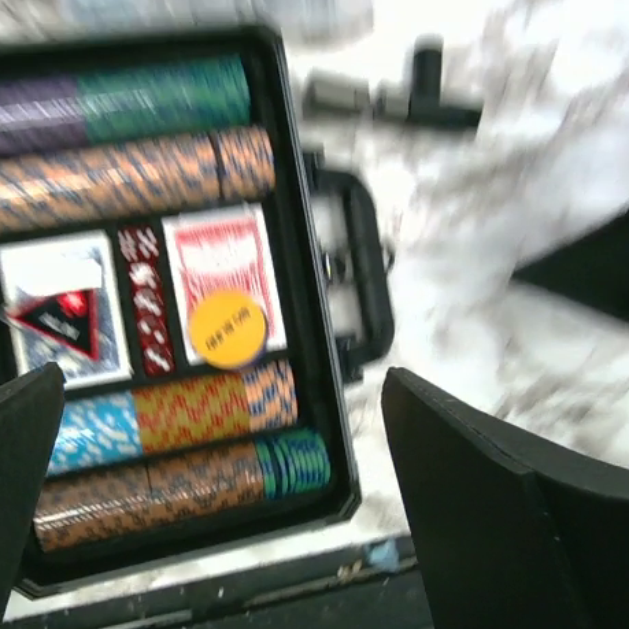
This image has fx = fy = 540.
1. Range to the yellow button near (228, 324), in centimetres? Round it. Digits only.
34
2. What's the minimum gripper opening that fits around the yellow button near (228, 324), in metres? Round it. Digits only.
0.05
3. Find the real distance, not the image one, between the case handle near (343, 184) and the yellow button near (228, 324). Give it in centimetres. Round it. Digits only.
12
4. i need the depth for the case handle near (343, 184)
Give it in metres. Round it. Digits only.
0.36
